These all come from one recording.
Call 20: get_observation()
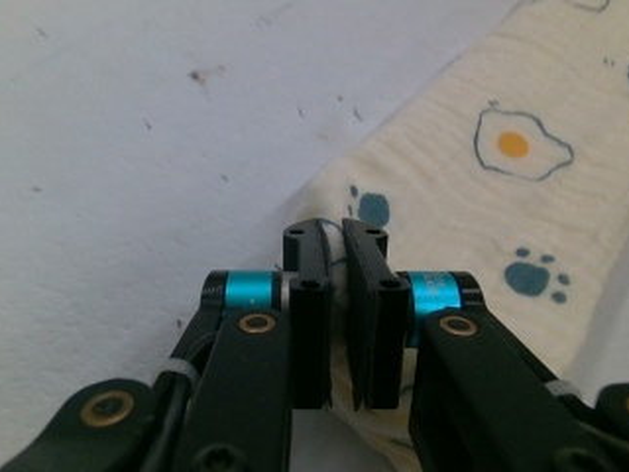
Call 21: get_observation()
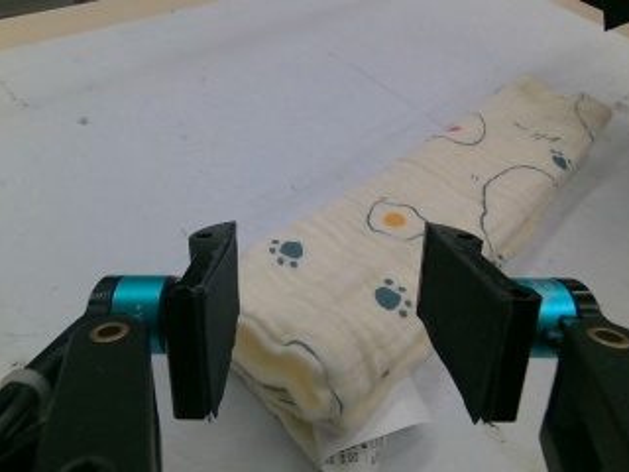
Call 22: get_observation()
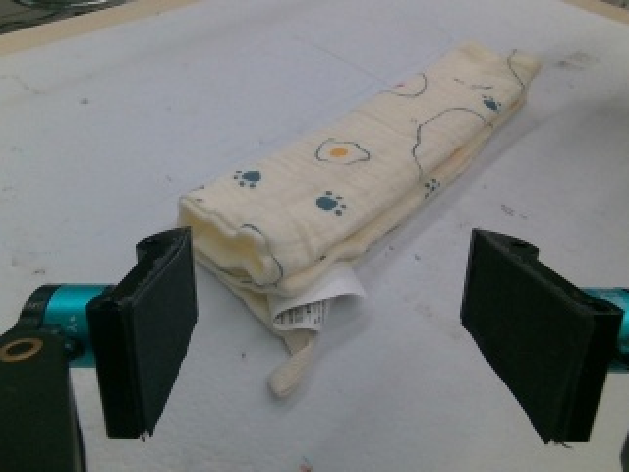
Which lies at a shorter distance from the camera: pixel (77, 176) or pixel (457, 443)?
Pixel (457, 443)

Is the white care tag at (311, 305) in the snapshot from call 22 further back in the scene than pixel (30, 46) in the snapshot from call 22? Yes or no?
No

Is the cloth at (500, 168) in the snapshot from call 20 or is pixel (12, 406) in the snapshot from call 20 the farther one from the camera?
The cloth at (500, 168) in the snapshot from call 20

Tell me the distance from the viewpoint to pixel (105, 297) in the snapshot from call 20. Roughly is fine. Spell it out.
Eleven centimetres

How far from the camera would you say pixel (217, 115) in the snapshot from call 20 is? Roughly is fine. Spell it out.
Fourteen centimetres

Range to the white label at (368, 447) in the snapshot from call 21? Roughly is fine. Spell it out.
Fifteen centimetres

